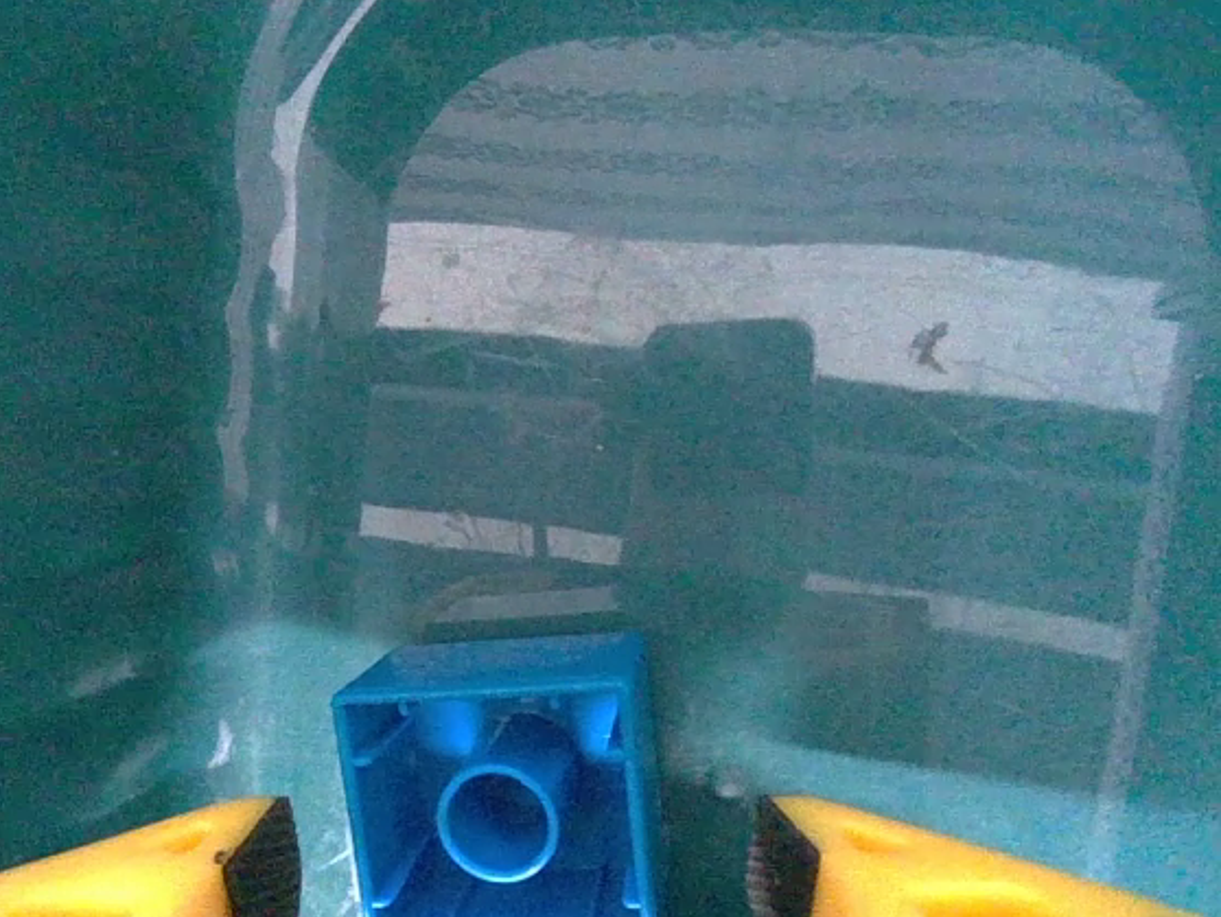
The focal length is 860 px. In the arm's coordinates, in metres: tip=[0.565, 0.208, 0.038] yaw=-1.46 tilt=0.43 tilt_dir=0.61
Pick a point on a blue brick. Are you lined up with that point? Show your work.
Blue brick: at (499, 802)
Spot straight below the gripper: (527, 840)
Offset right in the picture ≈ -0.004 m
Offset up in the picture ≈ 0.001 m
Picture right, in the arm's axes = (cos(yaw), sin(yaw)) = (cos(-1.46), sin(-1.46)) = (0.111, -0.994)
Picture up, in the arm's axes = (-sin(yaw), cos(yaw)) = (0.994, 0.111)
Move = offset right × picture right + offset up × picture up = -0.004 × (0.111, -0.994) + 0.001 × (0.994, 0.111) = (0.001, 0.004) m
Target = tip + move = (0.565, 0.208) + (0.001, 0.004) = (0.566, 0.212) m
Length of the move = √(0.001² + 0.004²) = 0.004 m
Lined up (within 0.02 m)? 0.004 < 0.02, so yes
